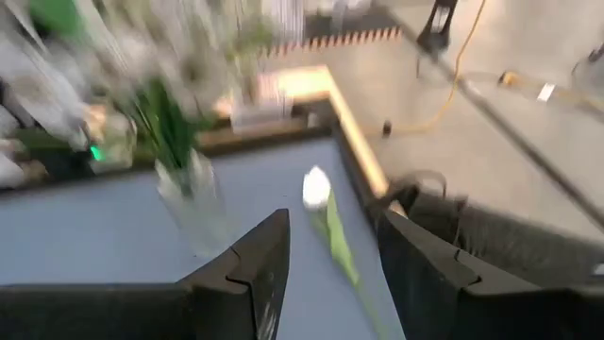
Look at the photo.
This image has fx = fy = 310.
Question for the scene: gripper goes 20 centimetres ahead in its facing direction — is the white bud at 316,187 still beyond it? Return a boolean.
True

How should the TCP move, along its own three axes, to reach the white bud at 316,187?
Right: 0.2 centimetres / down: 9.3 centimetres / forward: 24.6 centimetres

